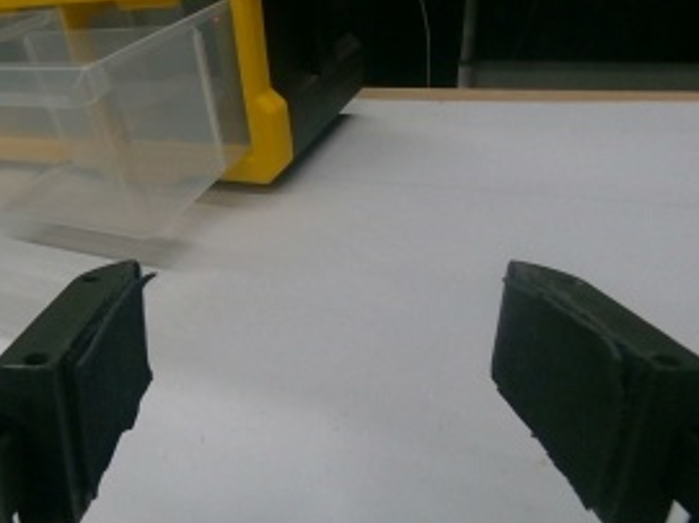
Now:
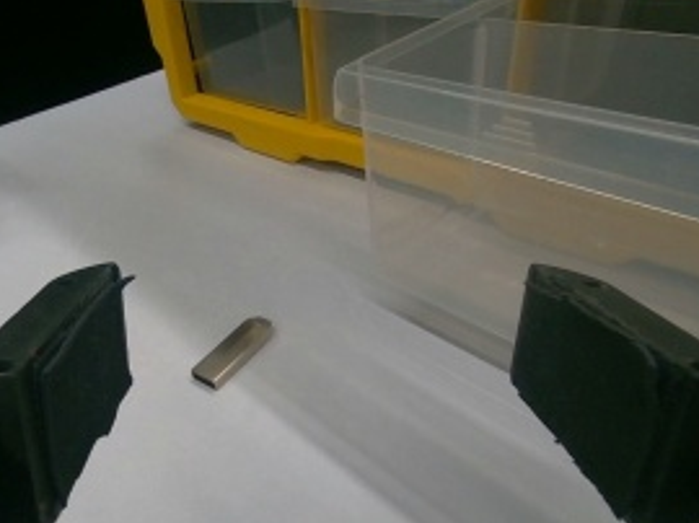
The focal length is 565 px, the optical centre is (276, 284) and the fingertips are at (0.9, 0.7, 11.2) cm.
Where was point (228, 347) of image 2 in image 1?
out of view
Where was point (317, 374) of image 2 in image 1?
out of view
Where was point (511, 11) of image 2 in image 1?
[57, 27]
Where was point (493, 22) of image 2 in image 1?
[35, 34]
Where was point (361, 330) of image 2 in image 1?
out of view
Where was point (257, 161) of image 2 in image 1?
out of view
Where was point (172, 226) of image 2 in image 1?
out of view
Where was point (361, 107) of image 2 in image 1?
out of view
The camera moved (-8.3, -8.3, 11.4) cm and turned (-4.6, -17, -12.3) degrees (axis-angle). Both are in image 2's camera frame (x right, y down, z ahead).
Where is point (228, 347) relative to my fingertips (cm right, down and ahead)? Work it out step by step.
Same point in image 1: out of view, so can't triangulate
Depth ≈ 22.1 cm
Right of the camera = (x − centre x) × depth / focal length = (228 − 276) × 22.1 / 565 = -1.9 cm
Down from the camera = (y − centre y) × depth / focal length = (347 − 284) × 22.1 / 565 = 2.5 cm
Offset = (right, down, depth) − fingertips = (-1.9, 2.5, 22.1) − (0.9, 0.7, 11.2) = (-2.8, 1.8, 10.9) cm
Between the fingers? no
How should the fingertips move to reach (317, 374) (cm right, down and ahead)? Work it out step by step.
Same point in image 1: out of view, so can't triangulate
Depth ≈ 20.8 cm
Right of the camera = (x − centre x) × depth / focal length = (317 − 276) × 20.8 / 565 = 1.5 cm
Down from the camera = (y − centre y) × depth / focal length = (374 − 284) × 20.8 / 565 = 3.3 cm
Offset = (right, down, depth) − fingertips = (1.5, 3.3, 20.8) − (0.9, 0.7, 11.2) = (0.6, 2.6, 9.6) cm
Between the fingers? no
